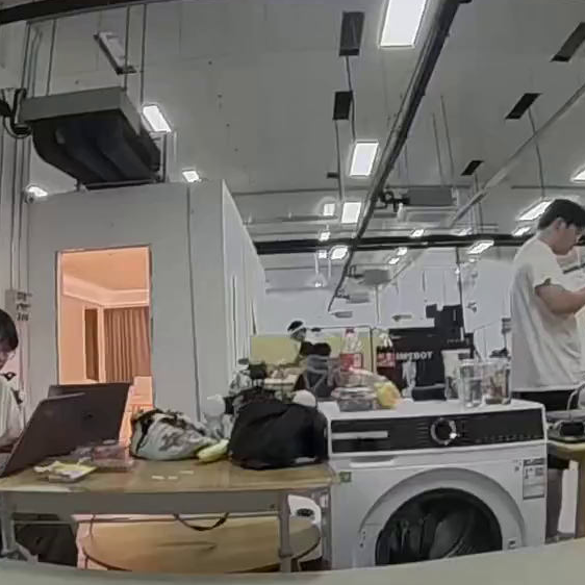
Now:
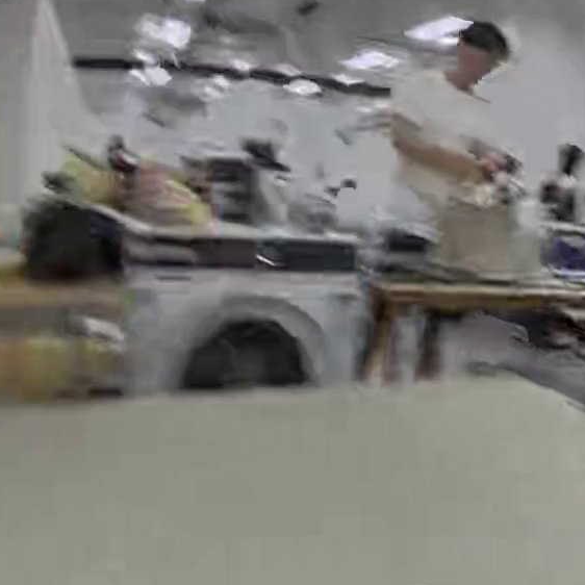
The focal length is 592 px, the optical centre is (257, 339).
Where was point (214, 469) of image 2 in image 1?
out of view
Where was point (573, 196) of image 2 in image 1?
out of view
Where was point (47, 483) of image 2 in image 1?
out of view
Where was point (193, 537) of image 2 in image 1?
out of view
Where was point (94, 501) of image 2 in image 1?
out of view
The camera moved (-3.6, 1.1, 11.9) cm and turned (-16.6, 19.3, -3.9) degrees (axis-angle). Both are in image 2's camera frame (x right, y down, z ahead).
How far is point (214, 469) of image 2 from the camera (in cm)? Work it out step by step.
Same point in image 1: out of view, so can't triangulate
Estimated depth ~ 84.2 cm
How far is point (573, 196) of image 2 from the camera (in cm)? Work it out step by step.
Same point in image 1: out of view, so can't triangulate
Estimated depth ~ 389.5 cm
